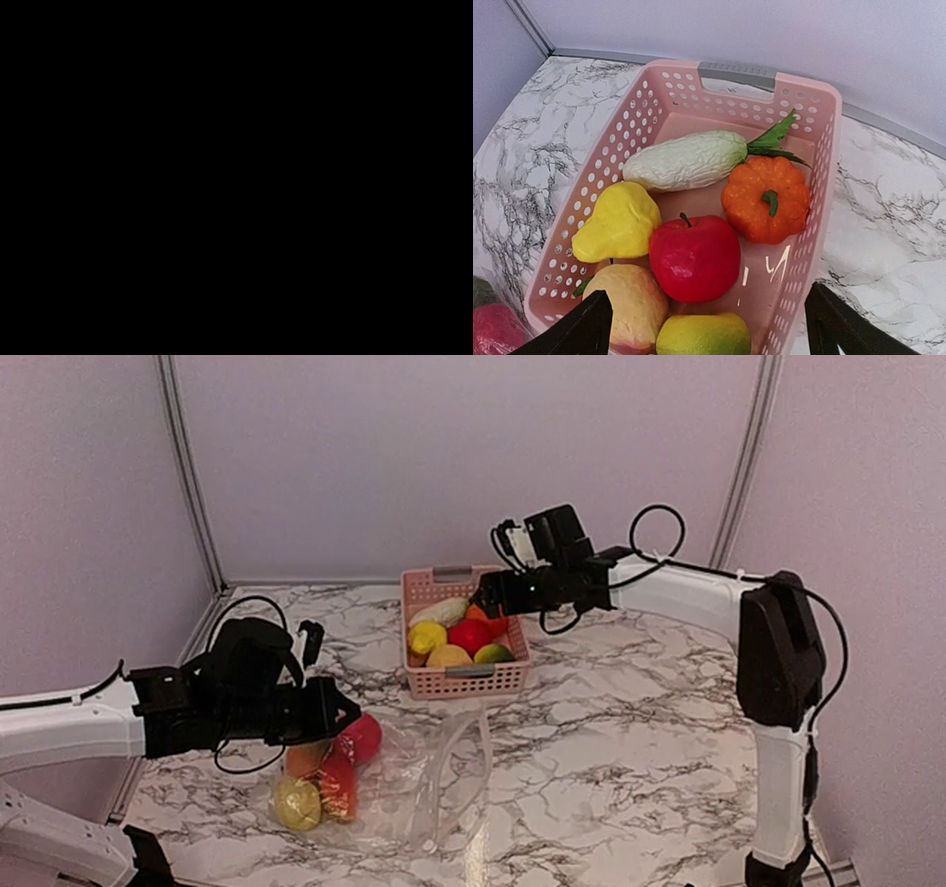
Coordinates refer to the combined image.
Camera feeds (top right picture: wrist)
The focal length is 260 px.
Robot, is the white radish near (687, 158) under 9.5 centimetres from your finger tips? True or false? False
